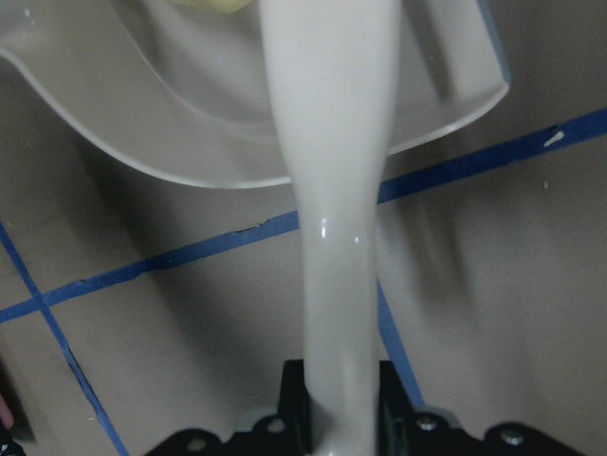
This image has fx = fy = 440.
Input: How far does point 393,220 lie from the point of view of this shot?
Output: The depth is 21.3 cm.
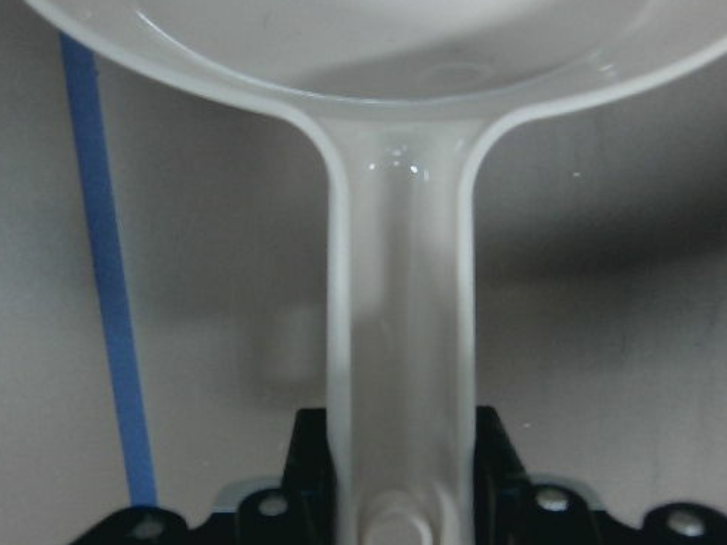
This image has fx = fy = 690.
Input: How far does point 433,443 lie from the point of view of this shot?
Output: The depth is 14.4 cm.
